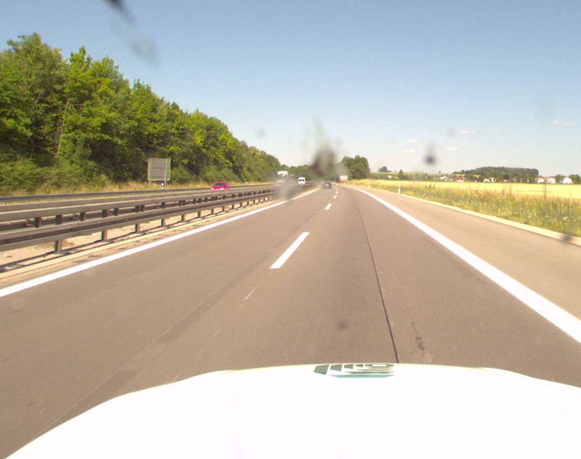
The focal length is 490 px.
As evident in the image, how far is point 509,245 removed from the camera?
10.4 m

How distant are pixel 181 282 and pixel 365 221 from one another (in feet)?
35.1

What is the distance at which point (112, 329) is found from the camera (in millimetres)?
5543

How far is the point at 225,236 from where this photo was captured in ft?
46.0

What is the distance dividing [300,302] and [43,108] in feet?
169

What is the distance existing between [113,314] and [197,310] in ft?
3.15

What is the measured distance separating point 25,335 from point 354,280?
13.4 ft

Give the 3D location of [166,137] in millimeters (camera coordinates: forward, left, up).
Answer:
(71331, 17155, 13013)

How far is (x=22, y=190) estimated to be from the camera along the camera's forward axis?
38.0 meters

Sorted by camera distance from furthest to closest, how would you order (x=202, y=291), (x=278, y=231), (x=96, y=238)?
(x=278, y=231) > (x=96, y=238) > (x=202, y=291)

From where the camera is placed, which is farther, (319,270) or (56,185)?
(56,185)

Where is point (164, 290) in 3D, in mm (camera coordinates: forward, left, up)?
(7336, 1714, -827)

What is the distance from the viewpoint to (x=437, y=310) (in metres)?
5.58

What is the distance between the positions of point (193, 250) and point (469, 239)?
21.5 ft

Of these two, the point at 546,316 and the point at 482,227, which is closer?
the point at 546,316

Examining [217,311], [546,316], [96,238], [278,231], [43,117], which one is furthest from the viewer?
[43,117]

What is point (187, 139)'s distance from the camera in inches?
3091

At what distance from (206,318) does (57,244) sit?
812 cm

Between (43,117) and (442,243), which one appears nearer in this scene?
(442,243)

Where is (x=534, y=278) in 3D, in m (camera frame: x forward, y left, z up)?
(7.02, -3.65, -0.72)

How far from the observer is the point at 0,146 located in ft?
129

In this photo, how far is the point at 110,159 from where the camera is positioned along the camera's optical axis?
57.5 metres

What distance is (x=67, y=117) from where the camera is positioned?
4759cm
